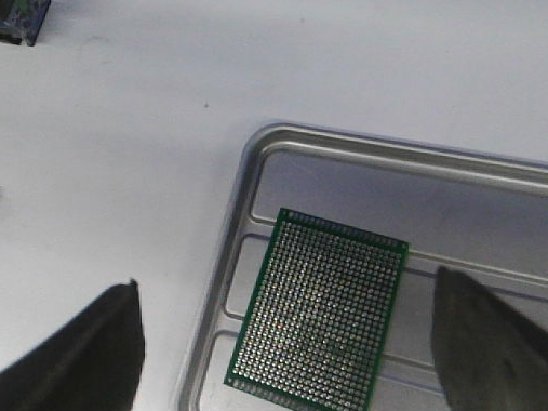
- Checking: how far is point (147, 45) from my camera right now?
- 291 mm
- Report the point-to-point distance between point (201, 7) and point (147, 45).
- 37 mm
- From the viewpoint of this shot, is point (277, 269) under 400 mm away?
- yes
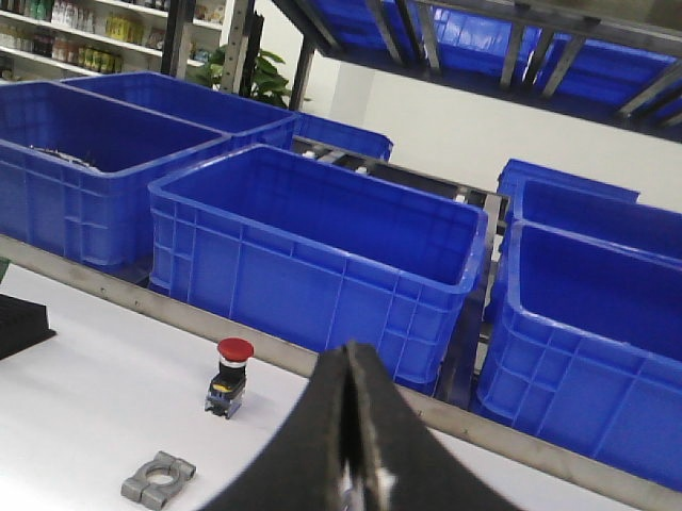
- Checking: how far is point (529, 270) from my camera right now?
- 853 mm
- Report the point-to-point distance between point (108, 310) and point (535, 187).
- 846 mm
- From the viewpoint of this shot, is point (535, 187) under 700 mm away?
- no
